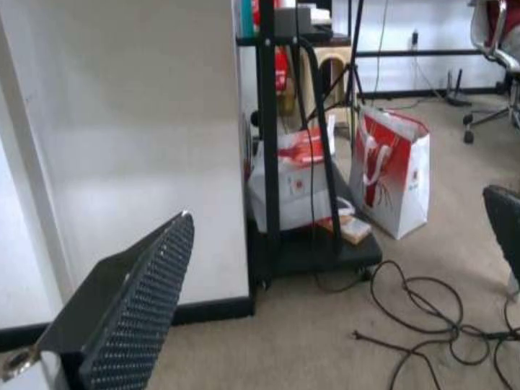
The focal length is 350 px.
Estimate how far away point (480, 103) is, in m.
2.932
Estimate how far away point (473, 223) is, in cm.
140.4
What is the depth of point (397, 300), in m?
1.041
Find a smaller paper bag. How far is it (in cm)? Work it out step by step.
Pixel: (393, 177)
Edge pixels: (351, 169), (429, 178)
Size in the image = √((429 - 351)² + (178 - 169)²) = 79 px
Physical size ≈ 30.9 cm
Distance = focal length · physical size / size in the image = 350 · 30.9 / 79 = 136.9 cm
